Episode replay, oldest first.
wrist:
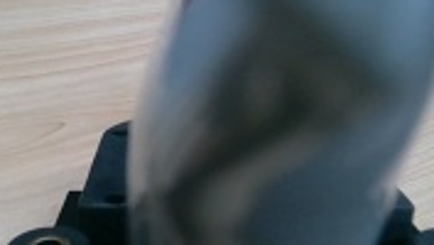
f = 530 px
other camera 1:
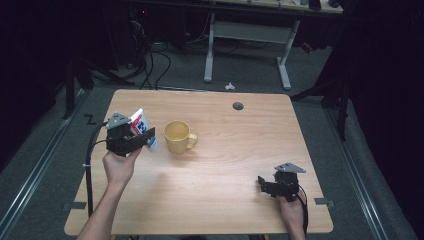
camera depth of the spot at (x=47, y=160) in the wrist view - 0.313m
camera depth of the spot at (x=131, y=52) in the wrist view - 0.403m
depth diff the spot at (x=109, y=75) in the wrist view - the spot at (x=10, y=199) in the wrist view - 0.093m
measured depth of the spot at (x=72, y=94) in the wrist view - 0.356m
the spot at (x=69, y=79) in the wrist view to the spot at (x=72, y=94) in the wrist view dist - 0.015m
